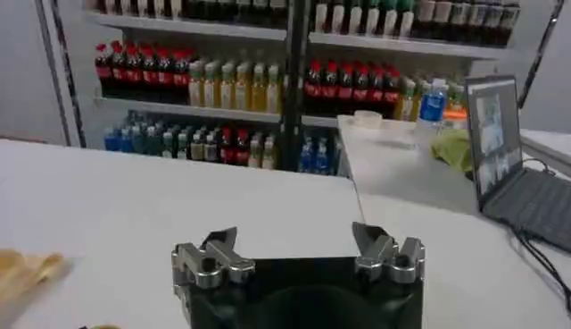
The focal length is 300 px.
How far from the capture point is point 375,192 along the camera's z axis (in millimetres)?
613

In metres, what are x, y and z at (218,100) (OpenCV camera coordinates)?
(-0.333, -0.326, 1.387)

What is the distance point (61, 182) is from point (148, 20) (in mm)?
989

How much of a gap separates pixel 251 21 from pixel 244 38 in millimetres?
266

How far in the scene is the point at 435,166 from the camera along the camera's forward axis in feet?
2.561

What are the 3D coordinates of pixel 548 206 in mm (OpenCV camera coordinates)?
(526, 73, 593)

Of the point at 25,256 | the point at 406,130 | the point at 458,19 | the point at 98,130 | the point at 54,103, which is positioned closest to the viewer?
the point at 25,256

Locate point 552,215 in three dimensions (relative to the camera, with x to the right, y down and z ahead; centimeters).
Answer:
(50.3, 8.7, 55.8)

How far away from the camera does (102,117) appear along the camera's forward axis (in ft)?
5.617

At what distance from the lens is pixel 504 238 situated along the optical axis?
19.69 inches

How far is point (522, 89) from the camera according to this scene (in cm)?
122.7

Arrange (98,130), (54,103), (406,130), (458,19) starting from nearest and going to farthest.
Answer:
(406,130)
(458,19)
(98,130)
(54,103)

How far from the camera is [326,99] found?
4.544 ft

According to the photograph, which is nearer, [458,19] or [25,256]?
[25,256]

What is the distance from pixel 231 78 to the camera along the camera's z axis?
4.464 feet

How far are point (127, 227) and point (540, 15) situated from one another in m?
1.592

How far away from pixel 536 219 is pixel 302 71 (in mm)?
935

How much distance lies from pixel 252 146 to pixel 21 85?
182.8cm

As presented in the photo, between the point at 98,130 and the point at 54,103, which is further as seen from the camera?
the point at 54,103

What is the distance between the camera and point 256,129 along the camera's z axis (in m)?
1.598

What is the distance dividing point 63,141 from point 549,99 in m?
3.241

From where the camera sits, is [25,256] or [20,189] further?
[20,189]

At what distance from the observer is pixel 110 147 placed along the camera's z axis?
4.821 ft
